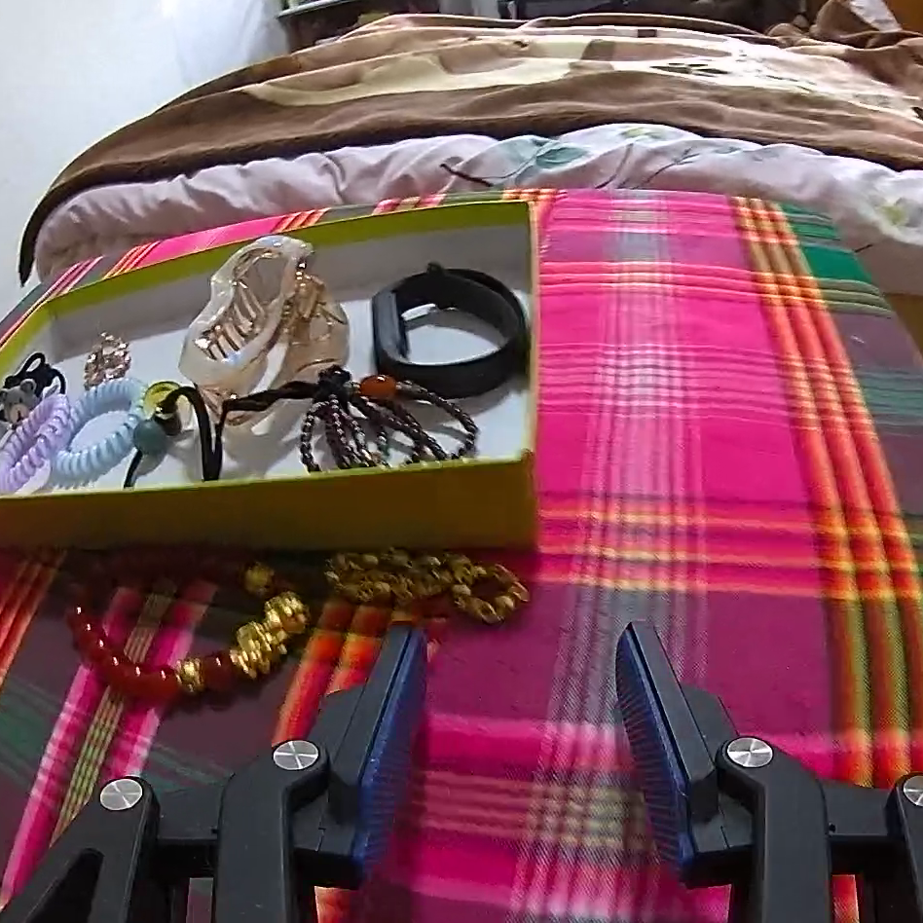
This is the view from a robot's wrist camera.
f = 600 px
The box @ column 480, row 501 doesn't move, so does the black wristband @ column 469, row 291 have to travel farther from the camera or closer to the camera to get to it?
closer
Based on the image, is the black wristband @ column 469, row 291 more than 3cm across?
Yep
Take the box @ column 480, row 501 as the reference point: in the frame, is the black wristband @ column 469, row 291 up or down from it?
up
